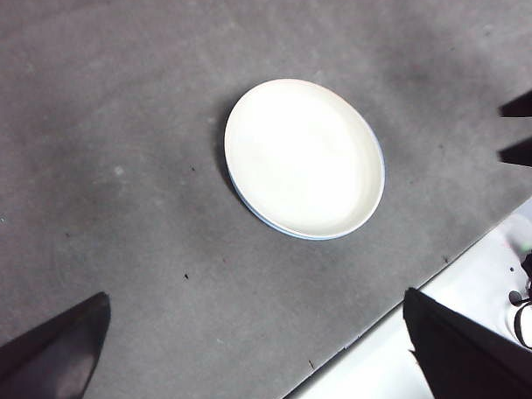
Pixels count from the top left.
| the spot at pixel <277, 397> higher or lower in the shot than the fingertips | lower |
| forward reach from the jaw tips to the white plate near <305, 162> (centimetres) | 36.7 |
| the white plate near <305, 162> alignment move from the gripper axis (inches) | 2.2 to the right; 1.9 down |
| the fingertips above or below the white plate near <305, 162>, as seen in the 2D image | below |
